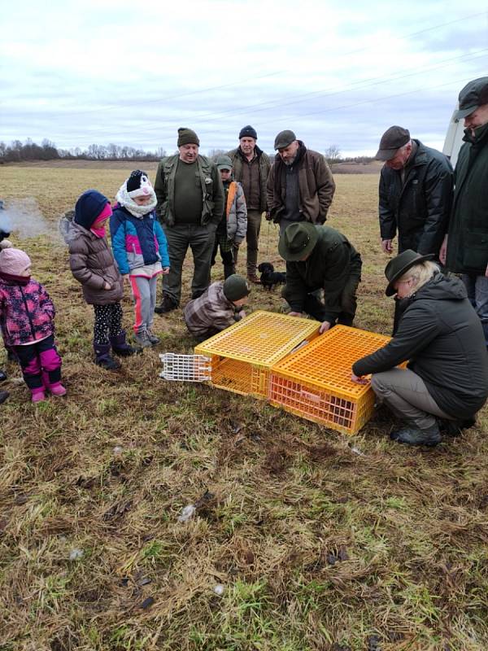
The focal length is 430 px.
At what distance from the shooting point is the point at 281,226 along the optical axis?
19.5ft

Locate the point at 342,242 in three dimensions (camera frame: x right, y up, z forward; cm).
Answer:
(102, 85, 447)

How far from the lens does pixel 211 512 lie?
2.68 meters

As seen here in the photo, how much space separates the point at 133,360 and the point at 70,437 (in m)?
1.26

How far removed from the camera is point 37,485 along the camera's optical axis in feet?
9.40

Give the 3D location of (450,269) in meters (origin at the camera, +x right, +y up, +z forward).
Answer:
(1.87, 0.50, 3.93)

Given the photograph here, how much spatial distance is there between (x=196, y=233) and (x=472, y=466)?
400 centimetres

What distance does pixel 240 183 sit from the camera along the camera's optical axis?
21.5 ft

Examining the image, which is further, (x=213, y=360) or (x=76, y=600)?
(x=213, y=360)

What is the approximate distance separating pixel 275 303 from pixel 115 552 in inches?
169

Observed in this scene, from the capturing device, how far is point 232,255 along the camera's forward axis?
21.5 ft

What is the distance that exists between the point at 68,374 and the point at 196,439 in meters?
1.60

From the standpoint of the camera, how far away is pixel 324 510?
2.69 metres

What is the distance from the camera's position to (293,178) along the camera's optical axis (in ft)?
17.8

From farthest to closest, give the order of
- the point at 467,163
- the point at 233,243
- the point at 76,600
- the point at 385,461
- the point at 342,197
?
the point at 342,197, the point at 233,243, the point at 467,163, the point at 385,461, the point at 76,600

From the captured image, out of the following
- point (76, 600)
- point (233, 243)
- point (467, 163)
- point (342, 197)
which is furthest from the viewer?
point (342, 197)

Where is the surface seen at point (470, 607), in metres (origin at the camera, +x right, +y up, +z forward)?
(1.12, -1.40, 2.15)

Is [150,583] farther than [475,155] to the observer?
No

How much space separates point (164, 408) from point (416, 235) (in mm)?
3053

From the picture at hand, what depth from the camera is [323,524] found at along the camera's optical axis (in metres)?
2.59

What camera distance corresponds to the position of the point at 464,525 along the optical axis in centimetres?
258

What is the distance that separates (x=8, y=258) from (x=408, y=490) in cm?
333

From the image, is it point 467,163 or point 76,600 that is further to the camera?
point 467,163
